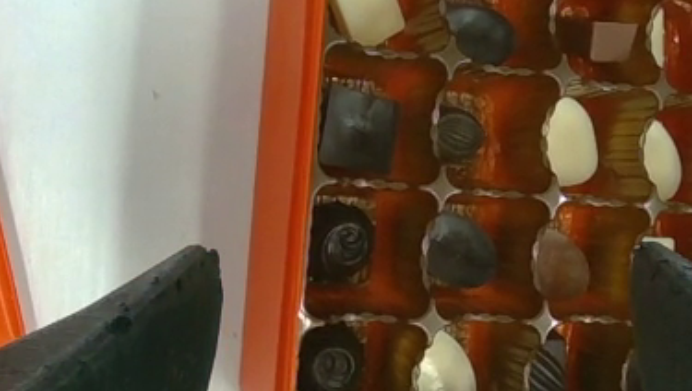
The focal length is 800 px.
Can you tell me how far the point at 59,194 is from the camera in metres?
0.267

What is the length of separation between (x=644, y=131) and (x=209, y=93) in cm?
16.0

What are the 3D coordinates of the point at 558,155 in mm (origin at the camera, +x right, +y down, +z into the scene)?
(80, -15, 293)

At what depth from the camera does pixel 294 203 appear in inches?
9.38

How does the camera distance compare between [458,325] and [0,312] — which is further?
[458,325]

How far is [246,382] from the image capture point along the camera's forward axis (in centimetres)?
27.7

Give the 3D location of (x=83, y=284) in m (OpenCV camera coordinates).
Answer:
(-0.084, 0.029, 0.270)

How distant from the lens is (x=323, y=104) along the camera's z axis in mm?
265

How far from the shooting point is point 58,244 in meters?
0.268

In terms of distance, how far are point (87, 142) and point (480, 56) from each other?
13.5cm

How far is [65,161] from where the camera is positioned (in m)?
0.267

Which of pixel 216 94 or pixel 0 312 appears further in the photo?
pixel 216 94

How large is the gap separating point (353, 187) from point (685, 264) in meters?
0.159

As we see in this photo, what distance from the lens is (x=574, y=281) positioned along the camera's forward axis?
0.972 ft

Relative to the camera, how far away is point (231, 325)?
0.286 meters

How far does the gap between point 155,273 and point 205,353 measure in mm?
21

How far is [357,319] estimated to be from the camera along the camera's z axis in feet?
0.877

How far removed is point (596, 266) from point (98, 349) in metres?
0.239

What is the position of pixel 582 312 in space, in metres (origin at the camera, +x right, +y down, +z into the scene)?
(0.090, 0.045, 0.297)

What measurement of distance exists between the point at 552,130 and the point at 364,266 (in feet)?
0.283
